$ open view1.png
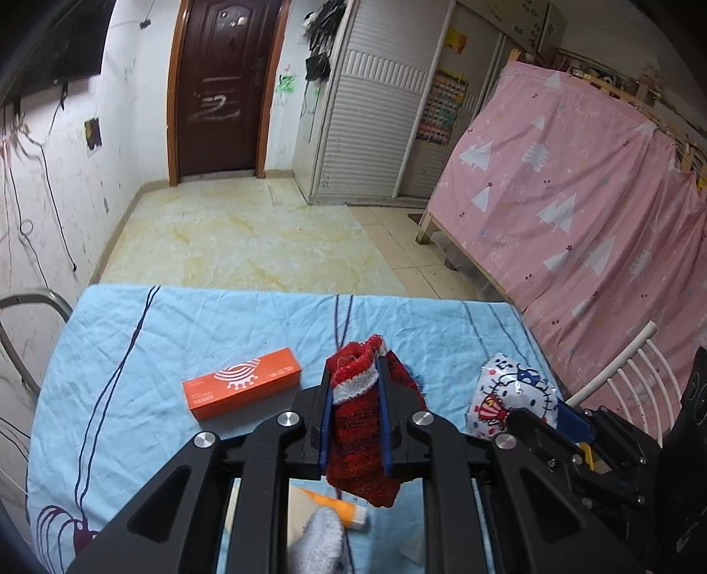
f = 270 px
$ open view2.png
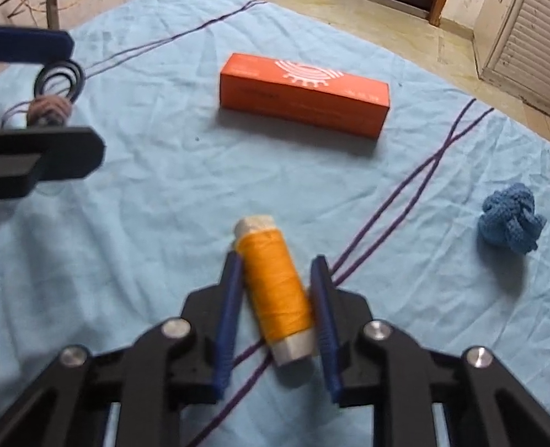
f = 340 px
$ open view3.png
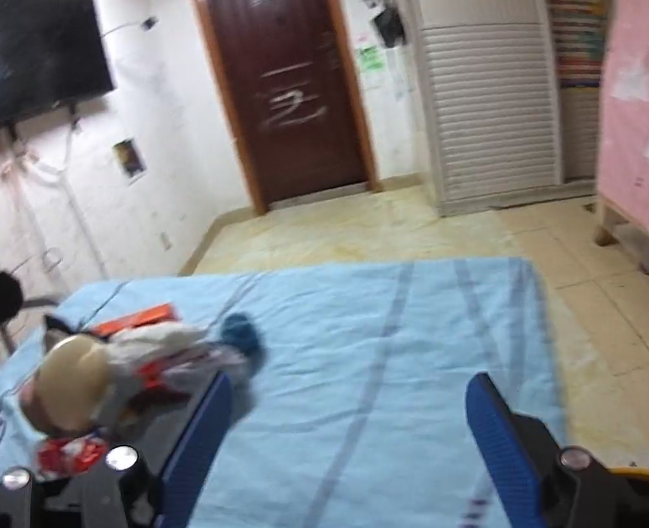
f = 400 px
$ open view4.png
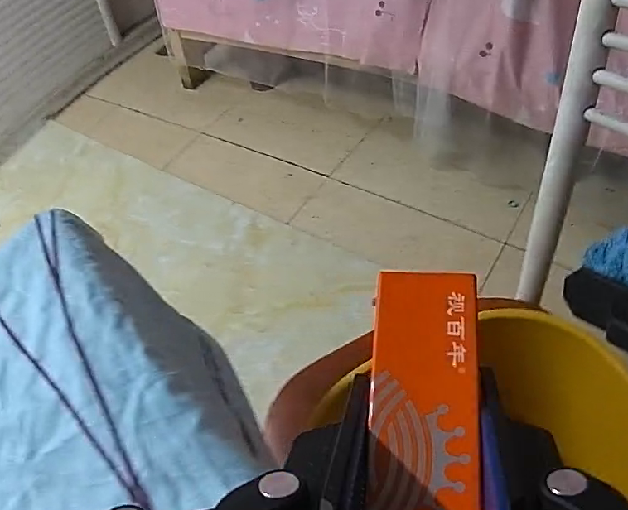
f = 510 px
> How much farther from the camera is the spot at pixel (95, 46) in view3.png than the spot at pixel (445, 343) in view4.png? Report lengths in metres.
1.29 meters
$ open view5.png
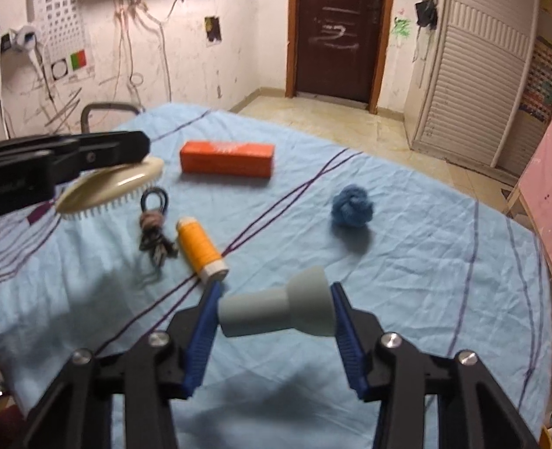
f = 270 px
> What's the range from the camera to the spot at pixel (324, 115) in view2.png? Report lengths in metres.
0.17 meters
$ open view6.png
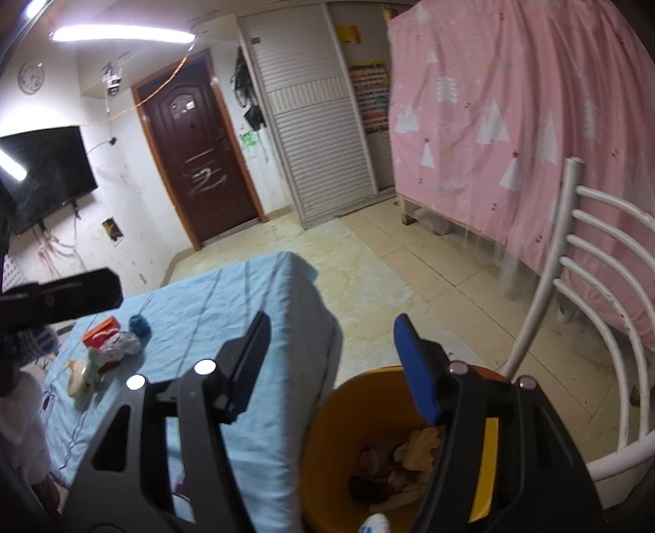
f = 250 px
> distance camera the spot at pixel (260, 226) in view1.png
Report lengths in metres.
1.65 meters
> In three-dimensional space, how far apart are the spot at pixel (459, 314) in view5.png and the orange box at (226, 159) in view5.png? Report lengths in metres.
0.23 meters
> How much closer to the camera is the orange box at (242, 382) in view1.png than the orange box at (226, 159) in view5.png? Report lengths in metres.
0.06 meters
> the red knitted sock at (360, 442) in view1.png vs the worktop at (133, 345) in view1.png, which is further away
the worktop
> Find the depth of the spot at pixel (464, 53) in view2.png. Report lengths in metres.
1.73 meters
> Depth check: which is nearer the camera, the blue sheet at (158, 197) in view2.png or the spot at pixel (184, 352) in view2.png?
the spot at pixel (184, 352) in view2.png
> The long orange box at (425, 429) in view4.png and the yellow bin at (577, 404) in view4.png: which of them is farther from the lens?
the yellow bin
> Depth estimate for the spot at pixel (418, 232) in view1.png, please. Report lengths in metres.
2.01 meters
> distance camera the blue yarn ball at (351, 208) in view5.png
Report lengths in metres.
0.19 meters
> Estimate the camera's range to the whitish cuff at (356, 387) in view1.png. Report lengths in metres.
0.09 meters
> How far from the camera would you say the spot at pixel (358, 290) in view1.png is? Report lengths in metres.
1.43 meters
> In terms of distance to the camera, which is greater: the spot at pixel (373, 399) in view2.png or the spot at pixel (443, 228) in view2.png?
the spot at pixel (443, 228) in view2.png
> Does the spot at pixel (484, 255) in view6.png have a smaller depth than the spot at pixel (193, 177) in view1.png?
yes
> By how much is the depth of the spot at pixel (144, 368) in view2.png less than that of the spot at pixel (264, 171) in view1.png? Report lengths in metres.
2.09 meters
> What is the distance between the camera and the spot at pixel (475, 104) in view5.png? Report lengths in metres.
1.37 meters
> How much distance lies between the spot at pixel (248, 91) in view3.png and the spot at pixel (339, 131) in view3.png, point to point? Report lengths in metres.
0.68 meters
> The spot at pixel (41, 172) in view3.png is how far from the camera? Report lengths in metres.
1.17 meters
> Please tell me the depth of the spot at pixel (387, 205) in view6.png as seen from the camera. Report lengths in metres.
2.20 meters
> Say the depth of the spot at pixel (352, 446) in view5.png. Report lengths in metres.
0.10 meters
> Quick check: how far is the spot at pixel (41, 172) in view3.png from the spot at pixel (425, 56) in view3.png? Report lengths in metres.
1.74 meters
